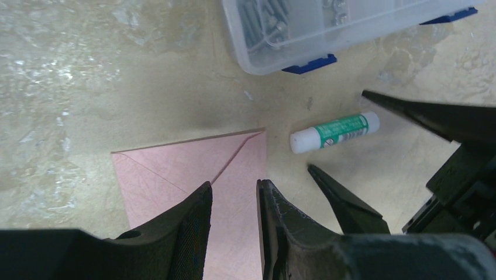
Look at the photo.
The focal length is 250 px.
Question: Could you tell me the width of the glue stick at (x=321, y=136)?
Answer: 19 mm.

